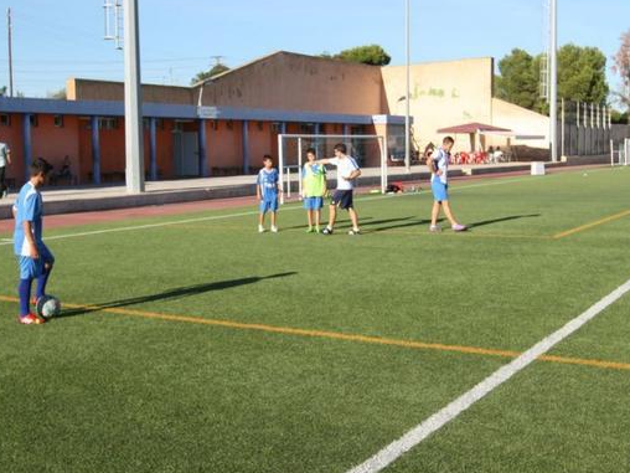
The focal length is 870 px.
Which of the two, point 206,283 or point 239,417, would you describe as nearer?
point 239,417

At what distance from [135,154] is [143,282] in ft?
54.0

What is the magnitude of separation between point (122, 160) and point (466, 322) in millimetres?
32182

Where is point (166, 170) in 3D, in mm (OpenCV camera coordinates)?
(-7024, -3117, 41190)

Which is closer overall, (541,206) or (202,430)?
(202,430)

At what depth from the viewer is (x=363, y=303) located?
364 inches

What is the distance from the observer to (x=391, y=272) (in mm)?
11426

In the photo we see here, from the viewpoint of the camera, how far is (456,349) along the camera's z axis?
7.09 m

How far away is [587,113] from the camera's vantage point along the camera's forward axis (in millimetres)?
71098

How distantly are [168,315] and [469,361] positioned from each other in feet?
10.8

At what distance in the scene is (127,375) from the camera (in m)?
6.44

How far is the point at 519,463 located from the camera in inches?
180

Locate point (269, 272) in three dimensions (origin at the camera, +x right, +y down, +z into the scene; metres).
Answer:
(-0.60, 0.48, 11.52)

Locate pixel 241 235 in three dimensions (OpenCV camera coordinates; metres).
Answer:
(-1.41, -0.02, 16.61)

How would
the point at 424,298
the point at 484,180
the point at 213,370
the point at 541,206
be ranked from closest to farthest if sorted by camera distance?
the point at 213,370 → the point at 424,298 → the point at 541,206 → the point at 484,180

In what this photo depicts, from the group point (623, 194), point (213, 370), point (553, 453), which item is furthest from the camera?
point (623, 194)

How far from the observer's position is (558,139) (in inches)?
2462

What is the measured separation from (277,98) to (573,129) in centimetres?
2412

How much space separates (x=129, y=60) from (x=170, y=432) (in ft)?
75.0

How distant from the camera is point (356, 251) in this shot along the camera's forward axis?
13.7 m

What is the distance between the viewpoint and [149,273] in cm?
1160

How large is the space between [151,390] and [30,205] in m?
2.80
